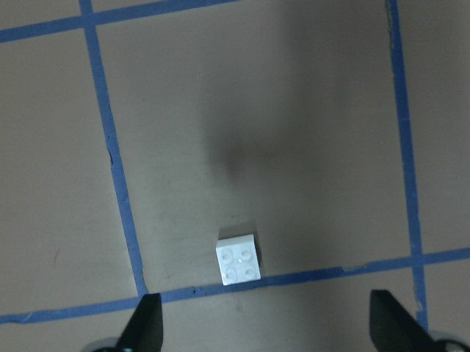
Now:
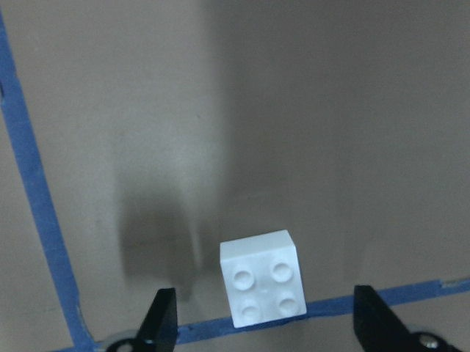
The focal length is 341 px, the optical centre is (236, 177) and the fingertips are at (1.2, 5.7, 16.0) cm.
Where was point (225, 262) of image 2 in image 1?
[218, 249]
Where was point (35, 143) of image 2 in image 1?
[126, 186]
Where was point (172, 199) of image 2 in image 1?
[192, 216]
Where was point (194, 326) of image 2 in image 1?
[203, 287]
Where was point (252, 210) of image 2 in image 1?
[234, 223]
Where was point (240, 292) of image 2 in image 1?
[225, 265]
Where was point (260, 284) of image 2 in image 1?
[235, 261]
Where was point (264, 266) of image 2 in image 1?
[237, 252]
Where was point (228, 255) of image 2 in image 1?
[220, 246]
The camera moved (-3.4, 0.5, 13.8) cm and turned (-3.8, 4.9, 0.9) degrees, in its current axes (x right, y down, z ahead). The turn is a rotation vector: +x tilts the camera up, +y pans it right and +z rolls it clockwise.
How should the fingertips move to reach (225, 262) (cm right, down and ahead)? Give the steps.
In image 1: (218, 249)
Lens distortion: small
Corrected for the turn = (218, 249) rotated by (3.8, -4.9, -0.9) degrees = (190, 227)
Shift in x = 190 - 225 = -35 px
Pixels from centre = 190 - 236 = -46 px
Depth = (focal length * move right - pixels from centre * move ahead) / shift = (341 * (-3.4) - (-46) * 13.8) / (-35) = (-1159.4 - (-634.8)) / (-35) = -524.6 / (-35) = 15.0 cm
Right of the camera = (x - centre x) * depth / focal length = (225 - 236) * 15.0 / 341 = -0.5 cm
Down from the camera = (y - centre y) * depth / focal length = (262 - 177) * 15.0 / 341 = 3.7 cm
From the fingertips = (right, down, depth) - fingertips = (-0.5, 3.7, 15.0) - (1.2, 5.7, 16.0) = (-1.7, -2.0, -1.0) cm
If I closed now, would that point be between the fingertips? no
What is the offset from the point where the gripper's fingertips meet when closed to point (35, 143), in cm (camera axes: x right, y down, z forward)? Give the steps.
In image 1: (126, 186)
Lens distortion: small
Corrected for the turn = (126, 186) rotated by (3.8, -4.9, -0.9) degrees = (93, 165)
Shift in x = 93 - 35 = 58 px
Pixels from centre = 93 - 236 = -143 px
Depth = (focal length * move right - pixels from centre * move ahead) / shift = (341 * (-3.4) - (-143) * 13.8) / 58 = (-1159.4 - (-1973.4)) / 58 = 814 / 58 = 14.0 cm
Right of the camera = (x - centre x) * depth / focal length = (35 - 236) * 14.0 / 341 = -8.3 cm
Down from the camera = (y - centre y) * depth / focal length = (143 - 177) * 14.0 / 341 = -1.4 cm
From the fingertips = (right, down, depth) - fingertips = (-8.3, -1.4, 14.0) - (1.2, 5.7, 16.0) = (-9.5, -7.1, -2.0) cm
If I closed now, would that point be between the fingertips? no
